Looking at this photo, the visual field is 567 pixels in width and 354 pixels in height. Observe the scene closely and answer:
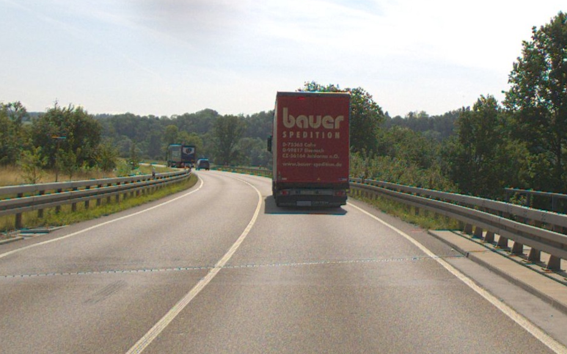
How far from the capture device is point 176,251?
17.6m

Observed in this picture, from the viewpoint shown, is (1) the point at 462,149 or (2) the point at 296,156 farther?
(1) the point at 462,149

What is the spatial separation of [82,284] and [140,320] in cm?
343

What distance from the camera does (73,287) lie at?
1271 centimetres

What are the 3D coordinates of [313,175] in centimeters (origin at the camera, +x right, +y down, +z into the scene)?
(101, -6, 3345)

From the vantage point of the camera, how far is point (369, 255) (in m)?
17.3

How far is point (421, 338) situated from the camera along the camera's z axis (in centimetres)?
889

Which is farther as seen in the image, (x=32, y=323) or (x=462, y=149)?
(x=462, y=149)

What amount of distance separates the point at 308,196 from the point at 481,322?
2386 centimetres

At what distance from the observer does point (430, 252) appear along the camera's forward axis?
17.9 m

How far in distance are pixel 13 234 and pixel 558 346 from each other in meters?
15.1

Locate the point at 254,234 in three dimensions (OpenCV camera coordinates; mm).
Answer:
(-636, 1213, 22003)

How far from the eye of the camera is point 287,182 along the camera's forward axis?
33.6 m

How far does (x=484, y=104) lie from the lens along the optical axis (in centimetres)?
7672

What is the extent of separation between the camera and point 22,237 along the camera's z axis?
20.3m

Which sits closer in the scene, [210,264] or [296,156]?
[210,264]

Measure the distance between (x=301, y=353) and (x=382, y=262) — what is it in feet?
26.3

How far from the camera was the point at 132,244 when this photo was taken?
18888 millimetres

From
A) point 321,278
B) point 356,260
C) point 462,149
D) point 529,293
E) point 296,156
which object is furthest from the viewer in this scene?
point 462,149

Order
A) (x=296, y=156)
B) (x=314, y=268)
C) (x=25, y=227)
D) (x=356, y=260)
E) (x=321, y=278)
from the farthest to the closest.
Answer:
(x=296, y=156), (x=25, y=227), (x=356, y=260), (x=314, y=268), (x=321, y=278)

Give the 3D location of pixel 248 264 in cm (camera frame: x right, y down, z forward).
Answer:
(-55, 131, 1565)

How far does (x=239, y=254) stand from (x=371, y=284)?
4662 millimetres

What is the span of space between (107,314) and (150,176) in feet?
119
